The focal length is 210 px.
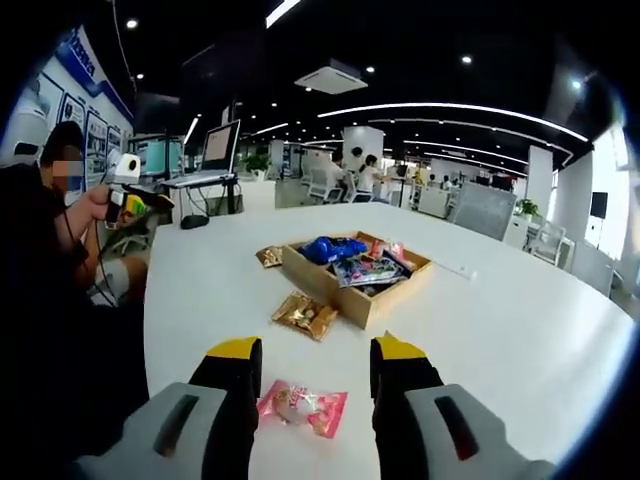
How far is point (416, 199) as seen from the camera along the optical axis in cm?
517.3

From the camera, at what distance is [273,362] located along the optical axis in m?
0.189

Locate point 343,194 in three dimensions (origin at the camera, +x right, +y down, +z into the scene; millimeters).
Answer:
(454, -830, 3470)

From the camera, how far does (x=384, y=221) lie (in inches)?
31.22

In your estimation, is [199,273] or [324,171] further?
[324,171]

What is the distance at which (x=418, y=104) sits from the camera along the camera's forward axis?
3055 millimetres

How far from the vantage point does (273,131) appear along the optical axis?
518.7 centimetres

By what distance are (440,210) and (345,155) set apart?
290.3 centimetres

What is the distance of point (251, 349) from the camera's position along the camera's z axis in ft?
0.281

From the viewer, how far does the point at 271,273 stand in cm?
36.5

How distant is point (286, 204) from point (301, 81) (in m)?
2.528

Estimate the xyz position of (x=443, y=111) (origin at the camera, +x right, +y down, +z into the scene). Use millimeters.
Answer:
(2933, -3057, 3487)

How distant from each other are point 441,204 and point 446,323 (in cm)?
548.2

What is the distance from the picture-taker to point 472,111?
2.954m

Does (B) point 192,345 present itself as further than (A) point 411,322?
No

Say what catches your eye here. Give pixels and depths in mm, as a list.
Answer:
- pink packet (302,406): 124 mm

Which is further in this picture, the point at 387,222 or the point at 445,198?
the point at 445,198

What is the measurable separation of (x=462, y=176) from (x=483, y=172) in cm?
68.9
